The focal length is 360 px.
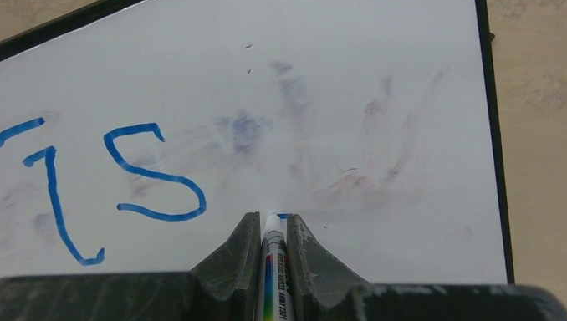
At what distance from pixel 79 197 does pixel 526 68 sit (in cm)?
39.7

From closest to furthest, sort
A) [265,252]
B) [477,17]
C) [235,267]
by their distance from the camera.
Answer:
1. [235,267]
2. [265,252]
3. [477,17]

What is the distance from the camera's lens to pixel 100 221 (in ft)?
0.540

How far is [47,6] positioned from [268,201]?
53.5 cm

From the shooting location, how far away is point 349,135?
0.176 meters

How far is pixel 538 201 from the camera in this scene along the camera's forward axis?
310 millimetres

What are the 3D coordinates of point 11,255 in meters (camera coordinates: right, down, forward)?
(-0.123, 0.043, 0.161)

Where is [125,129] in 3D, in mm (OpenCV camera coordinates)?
(-66, -13, 151)

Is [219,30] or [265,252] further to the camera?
[219,30]

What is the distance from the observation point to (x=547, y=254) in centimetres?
29.5

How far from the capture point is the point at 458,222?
0.217 meters

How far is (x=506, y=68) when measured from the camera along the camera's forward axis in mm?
359

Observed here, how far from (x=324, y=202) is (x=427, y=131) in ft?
0.209

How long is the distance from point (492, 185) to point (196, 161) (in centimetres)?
16.9

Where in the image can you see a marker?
(273, 289)

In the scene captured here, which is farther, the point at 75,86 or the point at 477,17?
the point at 477,17

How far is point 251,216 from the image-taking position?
0.453ft

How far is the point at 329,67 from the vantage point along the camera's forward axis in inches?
6.30
